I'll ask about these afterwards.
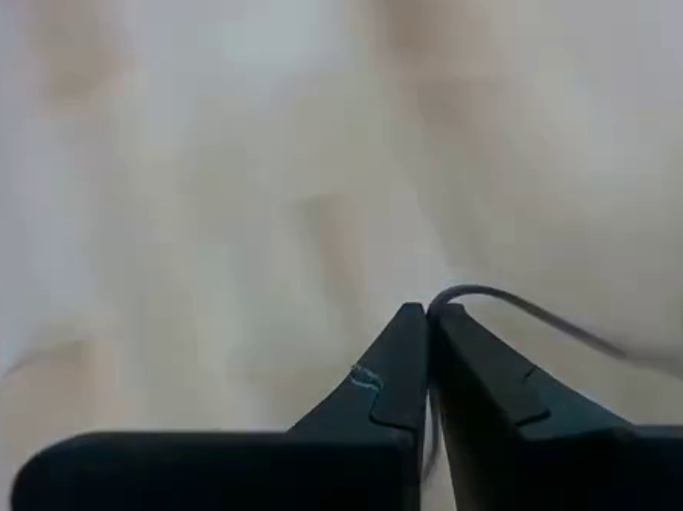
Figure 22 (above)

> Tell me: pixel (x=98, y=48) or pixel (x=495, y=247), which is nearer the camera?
Pixel (x=495, y=247)
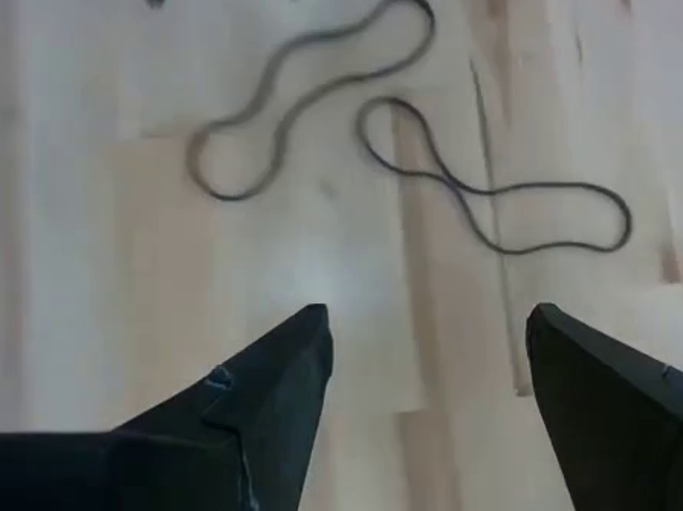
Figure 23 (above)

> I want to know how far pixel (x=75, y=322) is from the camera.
24.1cm
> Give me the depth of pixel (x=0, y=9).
26.1cm
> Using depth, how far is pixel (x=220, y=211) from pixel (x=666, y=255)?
21.6cm
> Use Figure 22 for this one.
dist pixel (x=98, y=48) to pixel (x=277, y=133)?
9.1cm
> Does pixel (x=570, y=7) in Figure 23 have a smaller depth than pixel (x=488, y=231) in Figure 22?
No
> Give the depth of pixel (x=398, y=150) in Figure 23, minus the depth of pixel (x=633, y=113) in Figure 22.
9.7cm
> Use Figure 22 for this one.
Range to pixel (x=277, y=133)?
17.9cm
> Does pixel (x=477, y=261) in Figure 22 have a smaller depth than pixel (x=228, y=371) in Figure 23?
No
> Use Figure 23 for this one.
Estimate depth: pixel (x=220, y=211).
24.3cm
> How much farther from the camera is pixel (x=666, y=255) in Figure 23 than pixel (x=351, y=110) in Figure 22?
5.4cm
